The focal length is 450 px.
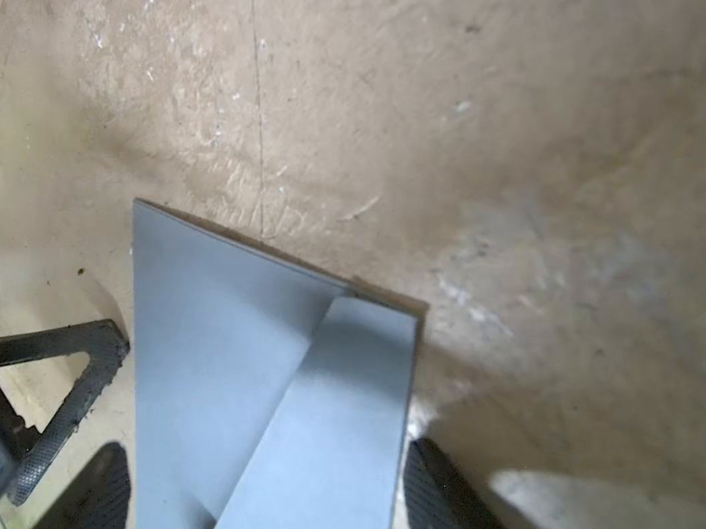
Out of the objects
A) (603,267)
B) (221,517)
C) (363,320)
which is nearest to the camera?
(603,267)

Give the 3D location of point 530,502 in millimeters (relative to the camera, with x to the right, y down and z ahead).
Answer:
(31, 39, 96)

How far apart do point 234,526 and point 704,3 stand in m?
0.161

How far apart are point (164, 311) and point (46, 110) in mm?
113

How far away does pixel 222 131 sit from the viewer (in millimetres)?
119

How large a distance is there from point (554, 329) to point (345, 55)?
0.062 m

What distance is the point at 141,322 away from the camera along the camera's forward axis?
0.161 m

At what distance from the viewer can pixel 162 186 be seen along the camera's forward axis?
0.455 feet

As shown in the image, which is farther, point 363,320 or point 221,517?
point 221,517

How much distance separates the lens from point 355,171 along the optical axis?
0.323 ft

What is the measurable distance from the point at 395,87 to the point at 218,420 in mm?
108

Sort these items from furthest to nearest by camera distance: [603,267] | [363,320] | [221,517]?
[221,517], [363,320], [603,267]

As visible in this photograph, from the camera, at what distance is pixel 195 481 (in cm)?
15.8

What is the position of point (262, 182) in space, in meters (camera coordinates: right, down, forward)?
(-0.024, -0.020, 0.114)

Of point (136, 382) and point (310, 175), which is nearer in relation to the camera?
point (310, 175)

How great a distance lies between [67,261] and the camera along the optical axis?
19.2 centimetres

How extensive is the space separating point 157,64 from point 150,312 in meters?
0.081

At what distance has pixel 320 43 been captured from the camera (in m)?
0.096

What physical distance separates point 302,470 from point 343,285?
52mm

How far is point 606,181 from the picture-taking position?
0.077 meters

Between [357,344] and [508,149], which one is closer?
[508,149]

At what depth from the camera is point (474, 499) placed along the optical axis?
9.1 cm

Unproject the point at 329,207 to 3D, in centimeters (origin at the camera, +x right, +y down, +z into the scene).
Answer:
(-0.6, -1.2, 10.4)
